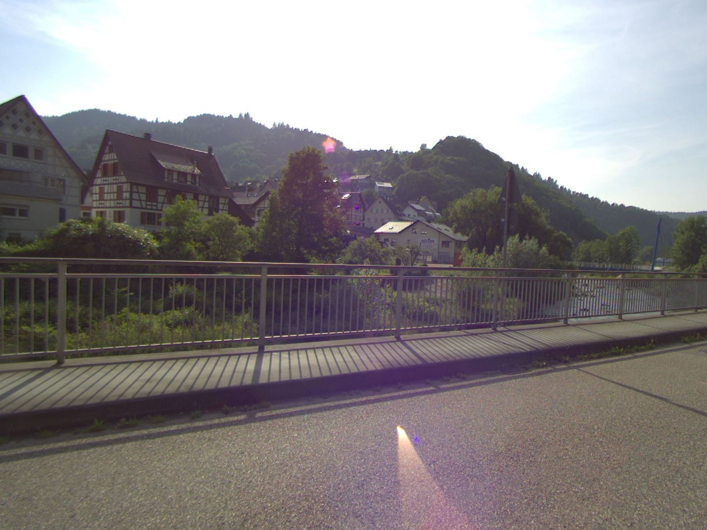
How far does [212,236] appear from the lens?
37.9 meters

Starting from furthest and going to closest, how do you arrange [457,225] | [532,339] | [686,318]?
[457,225]
[686,318]
[532,339]

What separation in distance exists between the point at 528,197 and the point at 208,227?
55.1 m

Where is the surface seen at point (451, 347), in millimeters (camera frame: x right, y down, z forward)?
(1571, 1258, 6901)

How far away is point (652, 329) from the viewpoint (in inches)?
363

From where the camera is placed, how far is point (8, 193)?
36.5 meters

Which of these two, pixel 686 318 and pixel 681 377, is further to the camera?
pixel 686 318

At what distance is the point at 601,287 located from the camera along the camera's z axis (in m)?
10.7

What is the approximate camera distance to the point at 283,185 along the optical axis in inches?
1557

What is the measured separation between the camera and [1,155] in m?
39.1

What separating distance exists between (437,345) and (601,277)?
619 cm

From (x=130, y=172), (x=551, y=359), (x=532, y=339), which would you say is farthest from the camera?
(x=130, y=172)

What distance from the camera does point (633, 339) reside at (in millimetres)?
8736

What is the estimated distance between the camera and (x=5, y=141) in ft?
129

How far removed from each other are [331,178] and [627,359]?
3494 cm

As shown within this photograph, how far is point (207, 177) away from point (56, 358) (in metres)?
39.4

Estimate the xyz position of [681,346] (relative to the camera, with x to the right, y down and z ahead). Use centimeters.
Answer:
(659, 157, 853)

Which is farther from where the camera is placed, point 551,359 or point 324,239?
point 324,239

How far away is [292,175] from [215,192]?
20.5 metres

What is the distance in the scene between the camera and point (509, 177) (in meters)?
8.90

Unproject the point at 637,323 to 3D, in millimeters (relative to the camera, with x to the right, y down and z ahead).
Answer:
(6624, 1321, 9940)

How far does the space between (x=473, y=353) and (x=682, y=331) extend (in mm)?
6645

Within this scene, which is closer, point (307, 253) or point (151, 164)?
point (307, 253)
